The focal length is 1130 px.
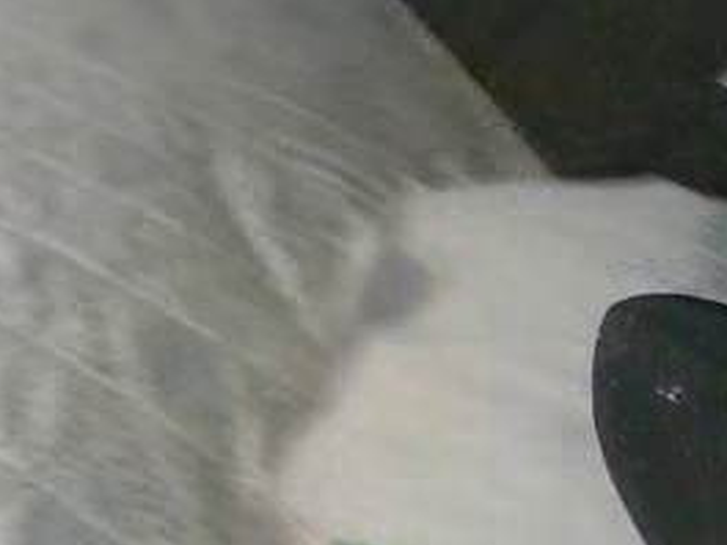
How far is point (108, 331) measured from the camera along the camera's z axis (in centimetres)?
71.1

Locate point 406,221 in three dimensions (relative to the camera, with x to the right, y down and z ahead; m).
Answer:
(0.026, -0.033, 0.734)

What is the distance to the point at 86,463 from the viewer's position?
0.607 m

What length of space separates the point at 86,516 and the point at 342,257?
1.127 ft

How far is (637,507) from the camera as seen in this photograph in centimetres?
10.3

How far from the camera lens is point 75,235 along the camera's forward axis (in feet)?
2.601

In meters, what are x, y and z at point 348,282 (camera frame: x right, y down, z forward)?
(-0.011, 0.006, 0.727)

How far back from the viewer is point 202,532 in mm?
592

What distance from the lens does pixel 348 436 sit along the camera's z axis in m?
0.514

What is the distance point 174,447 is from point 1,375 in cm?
11.3

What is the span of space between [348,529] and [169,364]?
0.271 metres

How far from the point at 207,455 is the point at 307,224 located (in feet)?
0.947

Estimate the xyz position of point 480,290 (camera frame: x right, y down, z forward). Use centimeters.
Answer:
(5.8, 0.9, 59.5)

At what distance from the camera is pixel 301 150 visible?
0.996 m

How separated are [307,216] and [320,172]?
0.263 ft

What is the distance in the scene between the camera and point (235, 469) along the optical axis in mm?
641

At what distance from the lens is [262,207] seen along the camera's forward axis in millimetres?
892
